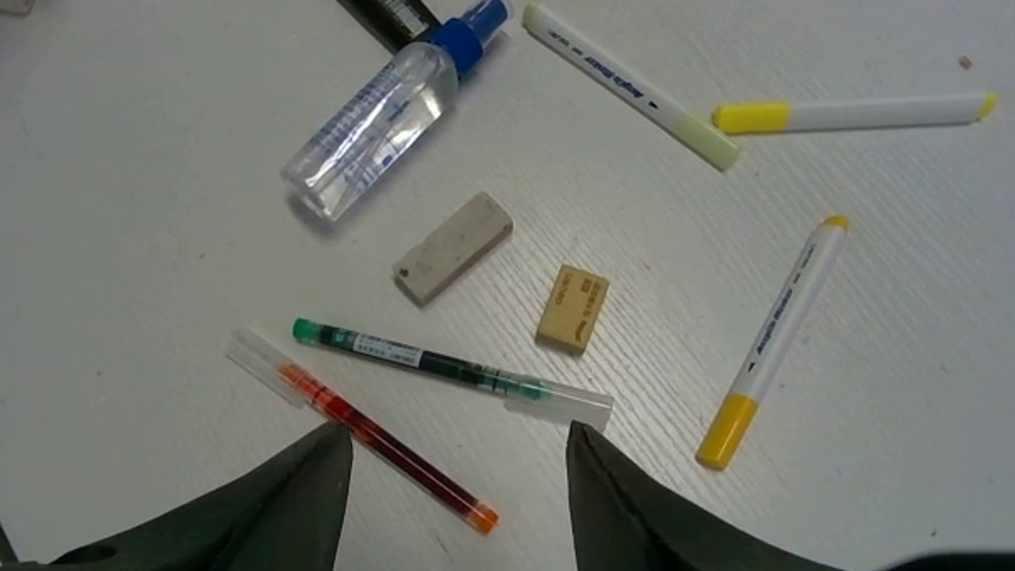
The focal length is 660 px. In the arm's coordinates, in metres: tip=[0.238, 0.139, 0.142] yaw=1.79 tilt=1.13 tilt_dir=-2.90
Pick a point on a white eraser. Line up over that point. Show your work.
White eraser: pixel (478, 225)
Where the gripper would land: (483, 479)
Gap right in the picture ≈ -0.003 m
Gap up in the picture ≈ 0.109 m
Picture right, in the arm's axes = (cos(yaw), sin(yaw)) = (cos(1.79), sin(1.79)) = (-0.217, 0.976)
Picture up, in the arm's axes = (-sin(yaw), cos(yaw)) = (-0.976, -0.217)
Move = gap right × picture right + gap up × picture up = -0.003 × (-0.217, 0.976) + 0.109 × (-0.976, -0.217) = (-0.106, -0.027) m
Goal = tip + move = (0.238, 0.139) + (-0.106, -0.027) = (0.132, 0.112) m
Distance to move = √((-0.106)² + (-0.027)²) = 0.109 m
Lined up to begin with (within 0.02 m)? 0.109 ≥ 0.02, so no
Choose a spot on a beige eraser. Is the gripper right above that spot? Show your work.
Beige eraser: pixel (576, 298)
Where the gripper would land: (483, 479)
Gap right in the picture ≈ 0.038 m
Gap up in the picture ≈ 0.074 m
Picture right, in the arm's axes = (cos(yaw), sin(yaw)) = (cos(1.79), sin(1.79)) = (-0.217, 0.976)
Picture up, in the arm's axes = (-sin(yaw), cos(yaw)) = (-0.976, -0.217)
Move = gap right × picture right + gap up × picture up = 0.038 × (-0.217, 0.976) + 0.074 × (-0.976, -0.217) = (-0.080, 0.021) m
Goal = tip + move = (0.238, 0.139) + (-0.080, 0.021) = (0.158, 0.160) m
Distance to move = √((-0.080)² + 0.021²) = 0.083 m
Lined up (within 0.02 m)? 0.083 ≥ 0.02, so no
